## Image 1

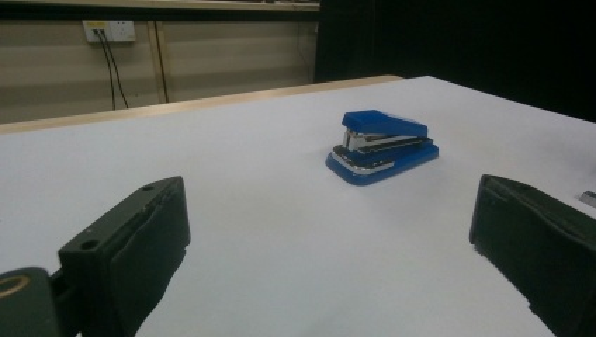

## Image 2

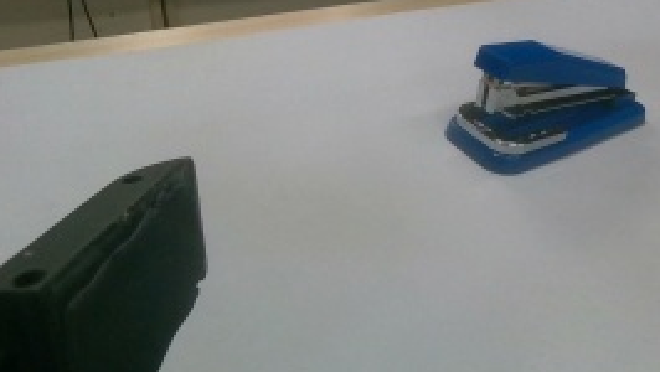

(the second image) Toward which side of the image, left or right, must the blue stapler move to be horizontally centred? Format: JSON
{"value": "left"}
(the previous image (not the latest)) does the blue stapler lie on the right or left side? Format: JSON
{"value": "right"}
